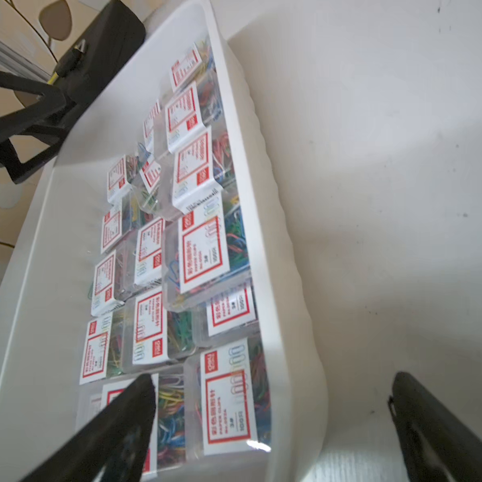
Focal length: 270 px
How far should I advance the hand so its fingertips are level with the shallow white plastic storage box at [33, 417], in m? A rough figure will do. Still 0.07 meters.
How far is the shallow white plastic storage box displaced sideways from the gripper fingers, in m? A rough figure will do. 0.19 meters left or so.
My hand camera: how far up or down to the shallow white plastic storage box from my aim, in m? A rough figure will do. Move 0.13 meters down.
